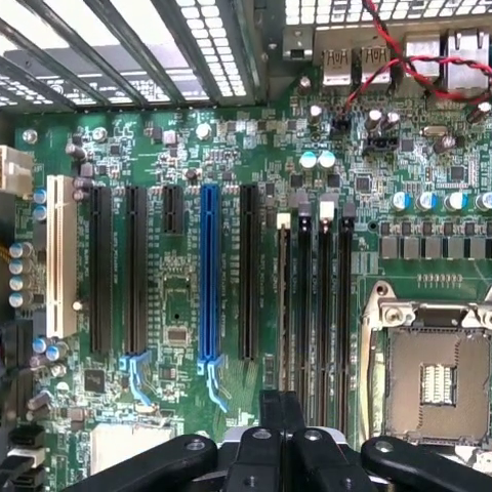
Query: Please work out how wide the empty processor socket is. [centimetres]
Result: about 4.8 centimeters
Query: Range to the motherboard, in centimetres?
Result: about 21.5 centimeters
Query: how far apart the empty processor socket at (437, 379) and the motherboard at (186, 175)
[centimetres]
Result: about 16.6 centimeters
